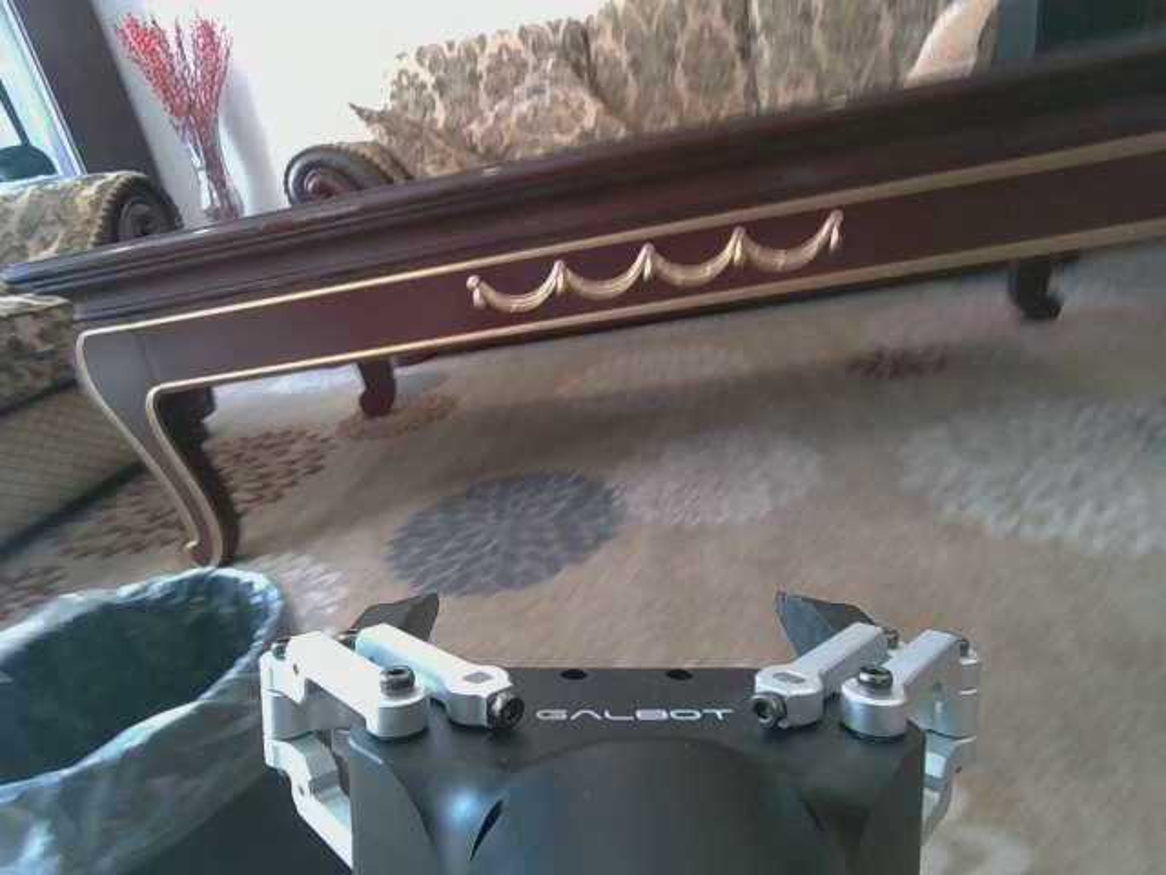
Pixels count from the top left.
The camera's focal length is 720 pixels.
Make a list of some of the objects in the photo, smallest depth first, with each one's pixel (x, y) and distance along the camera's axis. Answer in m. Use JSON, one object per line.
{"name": "trash can", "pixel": [130, 717], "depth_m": 0.547}
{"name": "patterned cushion", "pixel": [57, 449], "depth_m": 1.424}
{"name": "beige patterned sofa", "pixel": [57, 447], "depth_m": 1.424}
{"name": "patterned cushion", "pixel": [421, 150], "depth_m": 2.103}
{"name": "patterned cushion", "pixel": [804, 51], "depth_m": 2.231}
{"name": "patterned cushion", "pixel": [552, 110], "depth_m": 2.246}
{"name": "patterned cushion", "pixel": [658, 64], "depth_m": 2.325}
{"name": "beige patterned sofa", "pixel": [629, 68], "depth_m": 2.345}
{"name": "patterned cushion", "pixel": [447, 86], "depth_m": 2.428}
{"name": "red berry branch", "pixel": [186, 70], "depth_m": 2.684}
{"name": "glass vase", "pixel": [219, 195], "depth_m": 2.826}

